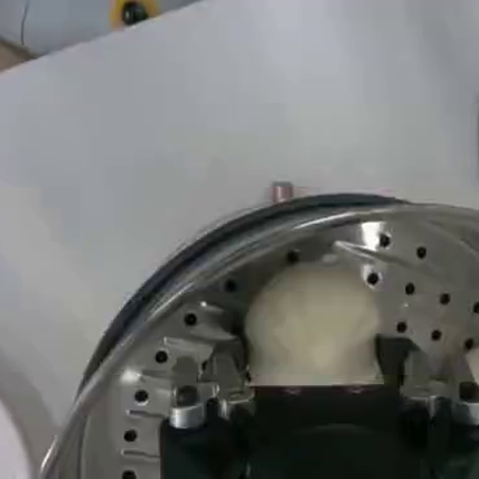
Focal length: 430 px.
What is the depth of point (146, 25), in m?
0.335
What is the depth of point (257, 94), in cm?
35.9
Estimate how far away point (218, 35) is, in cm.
34.7
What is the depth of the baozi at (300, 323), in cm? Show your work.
Physical size: about 6.2 cm
Endpoints: (245, 326), (377, 321)
Apparent size = sqrt((377 - 245)^2 + (326 - 321)^2) = 132 px
Distance = focal length * physical size / apparent size = 430 * 6.2 / 132 = 20.2 cm
